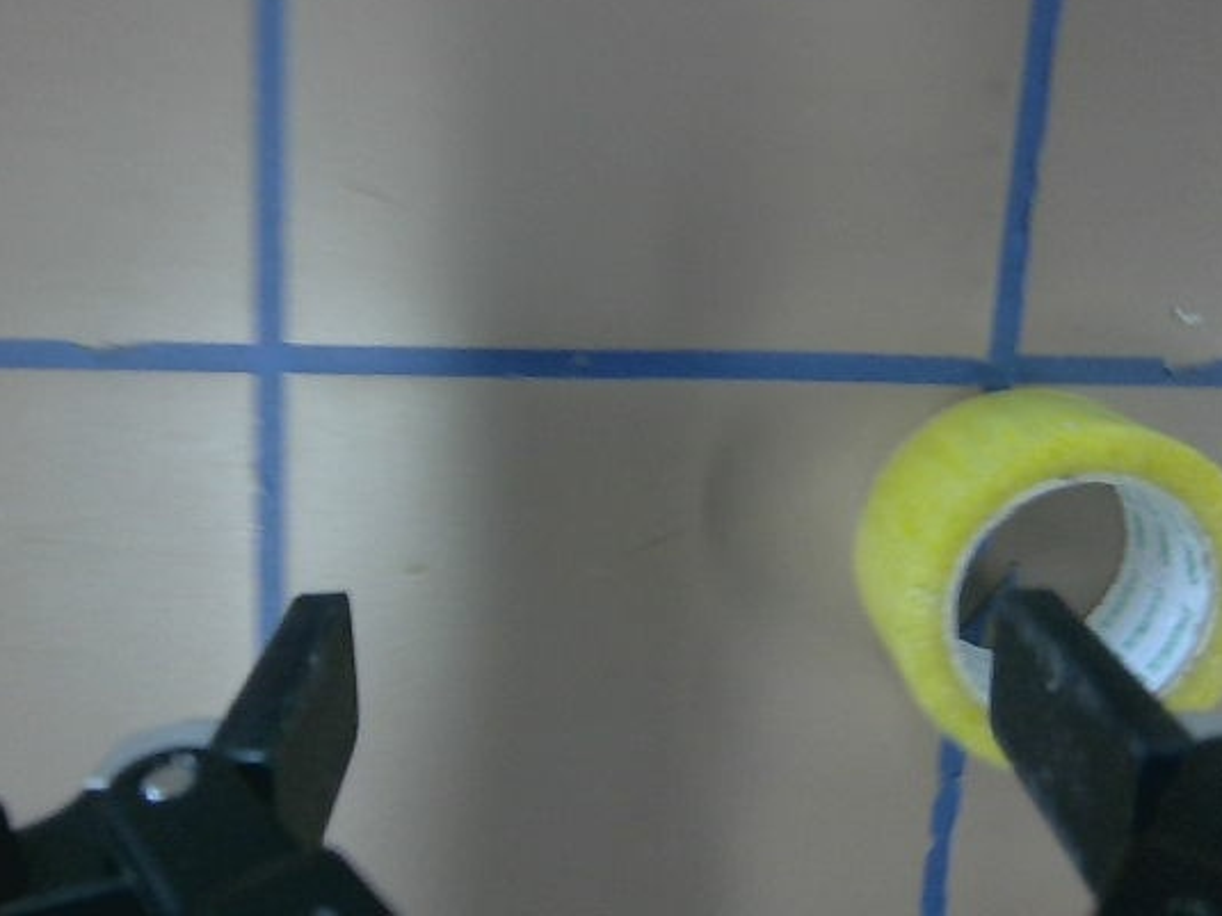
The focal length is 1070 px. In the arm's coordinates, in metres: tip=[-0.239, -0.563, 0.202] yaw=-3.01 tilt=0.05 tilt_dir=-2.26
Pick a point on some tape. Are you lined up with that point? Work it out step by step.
Tape: pixel (1177, 613)
Where the gripper would land: (623, 380)
Offset right in the picture ≈ 0.171 m
Offset up in the picture ≈ -0.072 m
Picture right, in the arm's axes = (cos(yaw), sin(yaw)) = (cos(-3.01), sin(-3.01)) = (-0.991, -0.131)
Picture up, in the arm's axes = (-sin(yaw), cos(yaw)) = (0.131, -0.991)
Move = offset right · picture right + offset up · picture up = 0.171 · (-0.991, -0.131) + (-0.072) · (0.131, -0.991) = (-0.179, 0.049) m
Goal = tip + move = (-0.239, -0.563) + (-0.179, 0.049) = (-0.418, -0.514) m
Distance to move = √((-0.179)² + 0.049²) = 0.186 m
Lined up (within 0.02 m)? 0.186 ≥ 0.02, so no
